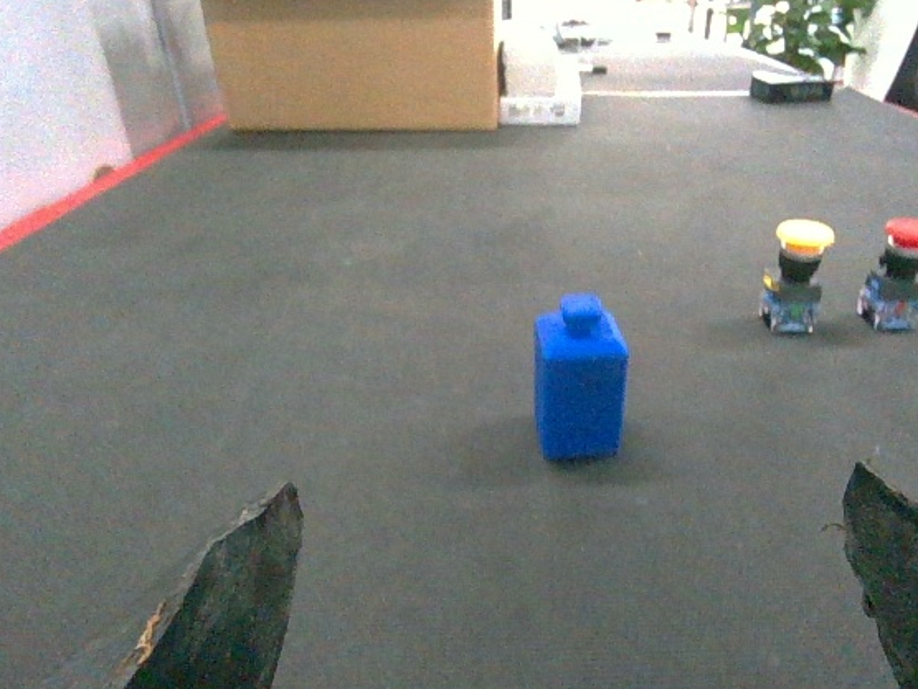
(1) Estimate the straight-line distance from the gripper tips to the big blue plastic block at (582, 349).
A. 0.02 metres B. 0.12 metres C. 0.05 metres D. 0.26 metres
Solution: D.
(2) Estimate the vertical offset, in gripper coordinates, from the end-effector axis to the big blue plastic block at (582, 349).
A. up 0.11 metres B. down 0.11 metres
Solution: B.
